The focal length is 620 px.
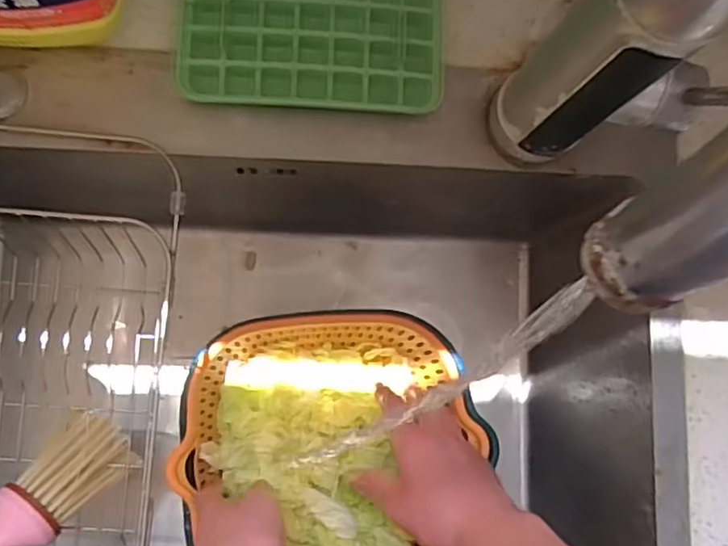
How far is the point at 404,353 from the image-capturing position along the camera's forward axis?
1.890 ft

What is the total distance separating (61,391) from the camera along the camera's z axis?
0.640 meters

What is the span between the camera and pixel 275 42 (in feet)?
1.401

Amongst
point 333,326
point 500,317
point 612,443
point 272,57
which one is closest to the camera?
point 272,57

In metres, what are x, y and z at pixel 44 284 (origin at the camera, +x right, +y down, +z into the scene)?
(-0.340, 0.012, 0.640)

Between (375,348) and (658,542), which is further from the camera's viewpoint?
(375,348)

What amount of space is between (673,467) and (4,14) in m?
0.523

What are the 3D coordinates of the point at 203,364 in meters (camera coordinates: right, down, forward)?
(-0.132, 0.076, 0.503)

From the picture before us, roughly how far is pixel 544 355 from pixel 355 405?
0.633 ft

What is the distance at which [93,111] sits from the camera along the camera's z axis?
420 millimetres

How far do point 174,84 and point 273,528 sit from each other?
29.6cm

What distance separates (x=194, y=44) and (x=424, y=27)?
0.159m

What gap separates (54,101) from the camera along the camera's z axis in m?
0.419

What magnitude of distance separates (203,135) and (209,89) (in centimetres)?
3.3

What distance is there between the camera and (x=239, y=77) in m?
0.422

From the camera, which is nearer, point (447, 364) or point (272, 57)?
point (272, 57)

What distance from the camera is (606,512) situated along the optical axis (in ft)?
1.607

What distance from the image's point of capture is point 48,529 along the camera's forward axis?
41.6 centimetres

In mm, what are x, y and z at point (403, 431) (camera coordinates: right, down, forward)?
(30, 121, 475)

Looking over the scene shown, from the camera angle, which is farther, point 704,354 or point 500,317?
point 500,317

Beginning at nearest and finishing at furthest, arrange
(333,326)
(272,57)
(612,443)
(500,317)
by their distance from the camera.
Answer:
1. (272,57)
2. (612,443)
3. (333,326)
4. (500,317)

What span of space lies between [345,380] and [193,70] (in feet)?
0.995

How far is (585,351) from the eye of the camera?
0.541 meters
